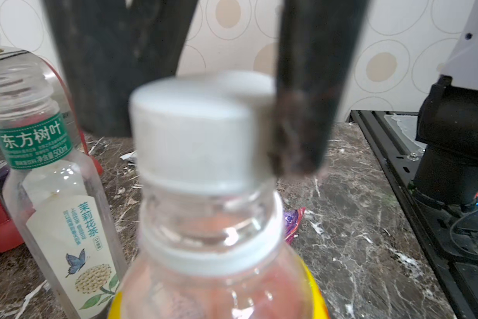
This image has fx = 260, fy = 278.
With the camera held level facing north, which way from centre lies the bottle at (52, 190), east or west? west
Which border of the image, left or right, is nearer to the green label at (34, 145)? left
